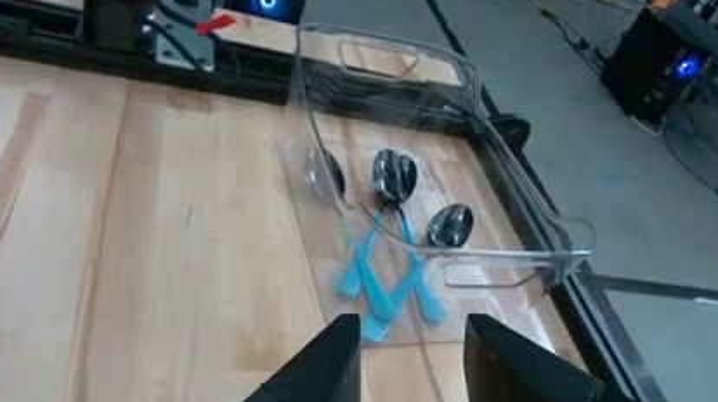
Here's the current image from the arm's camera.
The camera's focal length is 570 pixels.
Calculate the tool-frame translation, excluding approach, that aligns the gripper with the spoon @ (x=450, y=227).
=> 0.054 metres to the right, then 0.096 metres down
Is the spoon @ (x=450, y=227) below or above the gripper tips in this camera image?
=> above
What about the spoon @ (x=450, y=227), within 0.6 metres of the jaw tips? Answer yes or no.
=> yes
